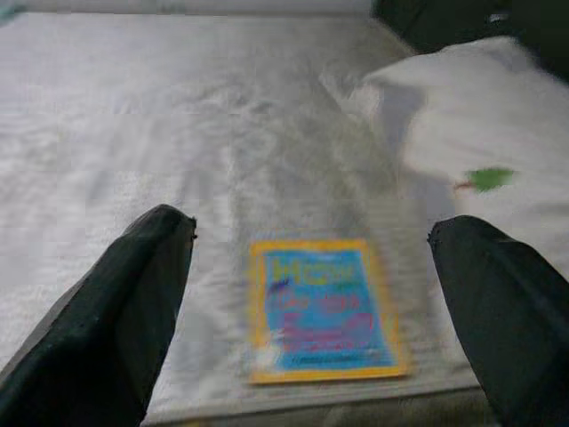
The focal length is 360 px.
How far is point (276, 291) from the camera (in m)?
0.443
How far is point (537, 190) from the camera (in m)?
0.401
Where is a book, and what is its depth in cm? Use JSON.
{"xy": [324, 308], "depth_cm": 43.0}
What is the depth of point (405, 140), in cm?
55.6
